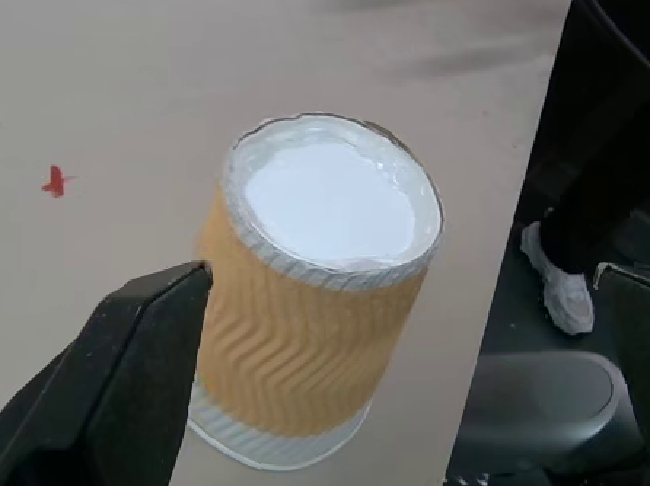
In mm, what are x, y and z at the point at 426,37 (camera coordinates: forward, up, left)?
(366, 132, -65)

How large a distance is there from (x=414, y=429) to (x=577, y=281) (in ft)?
4.298

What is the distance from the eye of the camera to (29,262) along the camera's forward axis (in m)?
0.193

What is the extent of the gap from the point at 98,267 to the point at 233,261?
3.30 inches

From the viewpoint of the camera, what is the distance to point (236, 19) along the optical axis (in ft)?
1.052

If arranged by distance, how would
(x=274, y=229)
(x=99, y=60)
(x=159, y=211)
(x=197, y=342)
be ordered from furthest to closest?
(x=99, y=60) > (x=159, y=211) > (x=274, y=229) > (x=197, y=342)

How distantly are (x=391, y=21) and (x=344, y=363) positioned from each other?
281 millimetres

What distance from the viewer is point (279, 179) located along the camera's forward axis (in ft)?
0.451

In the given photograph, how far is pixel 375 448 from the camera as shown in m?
0.179

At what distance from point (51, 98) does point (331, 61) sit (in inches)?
5.64

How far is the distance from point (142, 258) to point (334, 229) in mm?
98

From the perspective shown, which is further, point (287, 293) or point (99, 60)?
point (99, 60)

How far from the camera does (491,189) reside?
281 mm

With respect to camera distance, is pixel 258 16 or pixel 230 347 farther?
pixel 258 16

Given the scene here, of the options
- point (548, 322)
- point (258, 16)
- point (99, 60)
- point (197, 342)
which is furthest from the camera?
point (548, 322)

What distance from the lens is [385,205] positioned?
142 mm

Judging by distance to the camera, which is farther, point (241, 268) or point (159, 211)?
point (159, 211)

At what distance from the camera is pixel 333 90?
0.984 ft

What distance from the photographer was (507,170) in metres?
0.294

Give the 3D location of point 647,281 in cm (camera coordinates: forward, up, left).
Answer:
(8.7, -0.6, -5.0)

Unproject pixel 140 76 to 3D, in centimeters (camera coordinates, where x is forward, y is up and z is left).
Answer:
(26.8, 7.6, 8.4)

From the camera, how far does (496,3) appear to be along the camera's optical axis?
0.431m

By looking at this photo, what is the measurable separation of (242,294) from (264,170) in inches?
1.18
